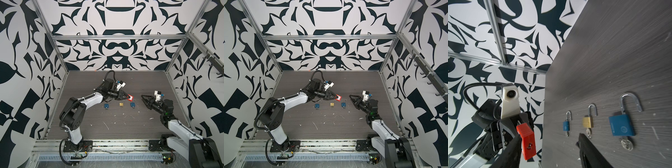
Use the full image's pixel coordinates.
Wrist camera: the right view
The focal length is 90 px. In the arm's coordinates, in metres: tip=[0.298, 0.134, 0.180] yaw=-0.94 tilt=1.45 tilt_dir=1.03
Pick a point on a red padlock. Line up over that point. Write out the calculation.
Red padlock: pixel (526, 139)
Where the gripper would land: (661, 146)
Error right in the picture ≈ -0.070 m
Error up in the picture ≈ 0.013 m
Picture right, in the arm's axes = (cos(yaw), sin(yaw)) = (cos(-0.94), sin(-0.94)) = (0.590, -0.808)
Picture up, in the arm's axes = (-sin(yaw), cos(yaw)) = (0.808, 0.590)
Move = error right × picture right + error up × picture up = -0.070 × (0.590, -0.808) + 0.013 × (0.808, 0.590) = (-0.031, 0.064) m
Target = tip + move = (0.298, 0.134) + (-0.031, 0.064) = (0.267, 0.198) m
Length of the move = √((-0.031)² + 0.064²) = 0.071 m
Lined up already (within 0.02 m)? 0.071 ≥ 0.02, so no
